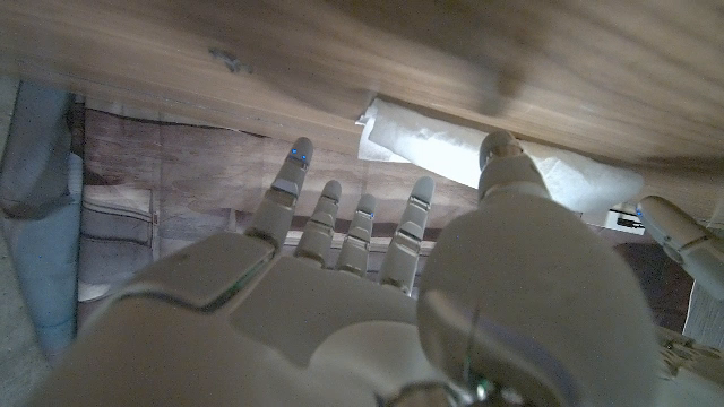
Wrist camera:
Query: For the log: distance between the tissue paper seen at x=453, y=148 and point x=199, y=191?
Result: 618 millimetres
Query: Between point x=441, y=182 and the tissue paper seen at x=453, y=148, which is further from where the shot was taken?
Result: point x=441, y=182
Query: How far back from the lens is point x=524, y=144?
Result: 158 millimetres
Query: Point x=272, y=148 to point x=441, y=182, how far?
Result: 425 millimetres
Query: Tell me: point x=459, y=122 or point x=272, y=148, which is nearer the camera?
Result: point x=459, y=122
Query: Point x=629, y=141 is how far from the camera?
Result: 129 millimetres
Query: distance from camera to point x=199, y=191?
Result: 578 millimetres
